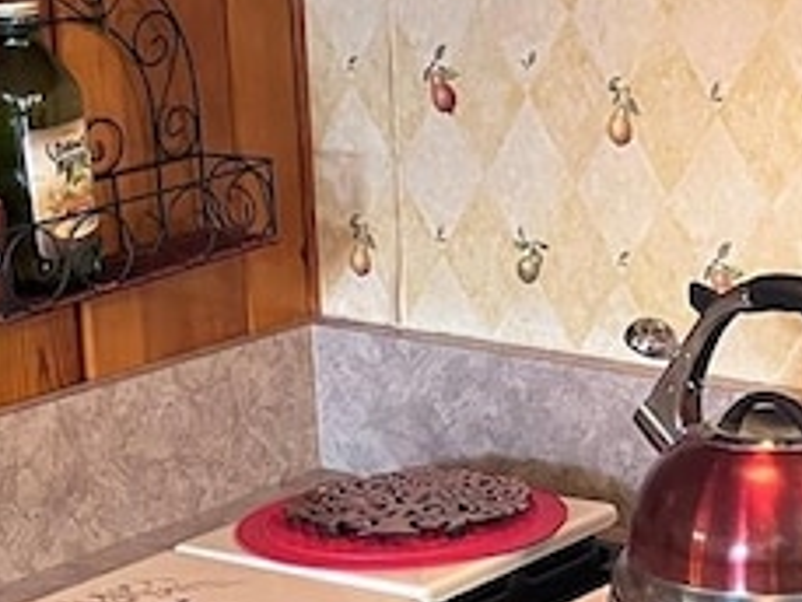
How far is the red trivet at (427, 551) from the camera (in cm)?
170.1
